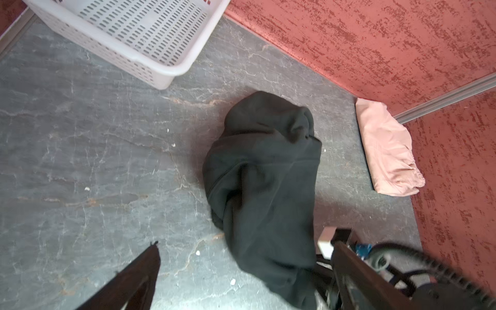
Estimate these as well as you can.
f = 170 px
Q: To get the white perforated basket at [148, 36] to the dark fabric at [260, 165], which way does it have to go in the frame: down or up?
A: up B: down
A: B
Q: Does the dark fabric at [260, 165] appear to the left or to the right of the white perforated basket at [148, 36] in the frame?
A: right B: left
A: A
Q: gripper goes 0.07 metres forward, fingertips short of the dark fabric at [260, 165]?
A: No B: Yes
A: B
